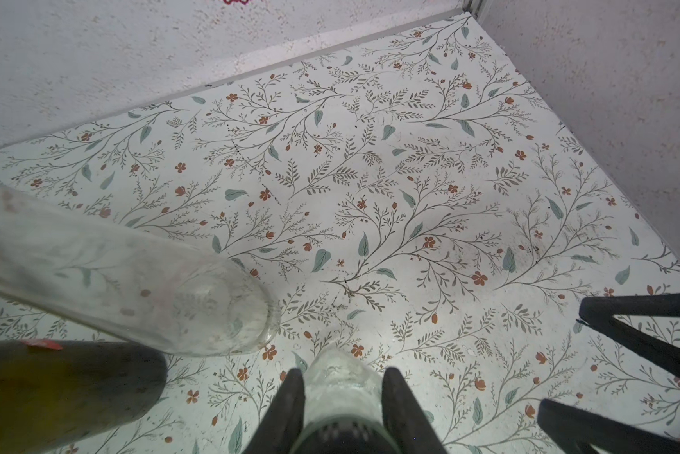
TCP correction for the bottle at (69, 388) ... 0.213m left; 0.104m down
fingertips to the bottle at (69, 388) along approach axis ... 0.066m
